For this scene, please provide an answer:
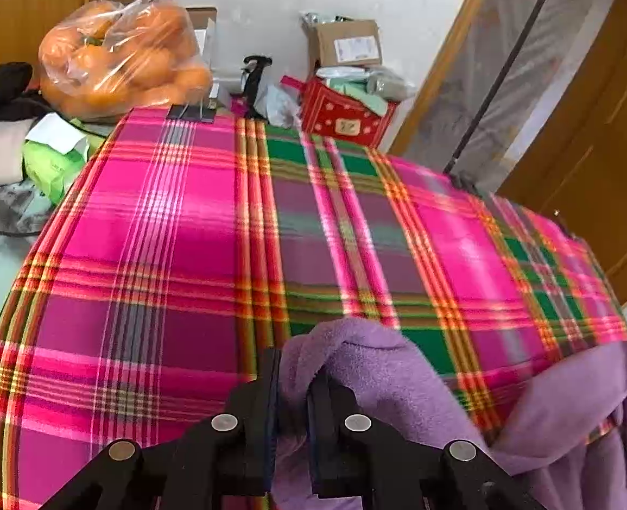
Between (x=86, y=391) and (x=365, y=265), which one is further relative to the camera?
(x=365, y=265)

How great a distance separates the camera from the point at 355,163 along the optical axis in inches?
13.25

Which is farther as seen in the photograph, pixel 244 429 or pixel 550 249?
pixel 550 249

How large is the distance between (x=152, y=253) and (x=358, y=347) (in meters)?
0.144

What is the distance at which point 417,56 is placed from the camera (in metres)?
1.025

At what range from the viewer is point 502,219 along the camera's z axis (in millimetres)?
385

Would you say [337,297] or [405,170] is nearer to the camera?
[337,297]

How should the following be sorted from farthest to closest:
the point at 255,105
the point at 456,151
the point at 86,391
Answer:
the point at 456,151, the point at 255,105, the point at 86,391

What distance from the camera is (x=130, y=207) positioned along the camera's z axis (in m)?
0.208

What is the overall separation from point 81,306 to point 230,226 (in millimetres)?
113

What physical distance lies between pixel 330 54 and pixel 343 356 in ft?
3.374

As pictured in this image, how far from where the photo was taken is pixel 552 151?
1.341 meters

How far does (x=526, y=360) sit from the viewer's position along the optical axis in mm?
234

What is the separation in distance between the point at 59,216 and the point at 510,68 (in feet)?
5.865

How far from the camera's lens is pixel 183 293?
0.181 m

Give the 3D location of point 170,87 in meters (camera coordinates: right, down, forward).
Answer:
(-0.218, -0.265, 0.442)

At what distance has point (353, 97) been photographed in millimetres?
893

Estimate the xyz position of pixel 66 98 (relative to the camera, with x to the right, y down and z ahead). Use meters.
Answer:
(-0.363, -0.242, 0.360)

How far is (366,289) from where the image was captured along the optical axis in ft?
0.744

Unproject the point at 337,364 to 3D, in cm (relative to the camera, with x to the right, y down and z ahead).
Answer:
(0.8, 3.5, 10.5)

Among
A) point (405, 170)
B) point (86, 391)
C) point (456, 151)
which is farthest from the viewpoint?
point (456, 151)

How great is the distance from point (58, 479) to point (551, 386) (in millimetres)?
311

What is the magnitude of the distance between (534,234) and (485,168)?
1545mm
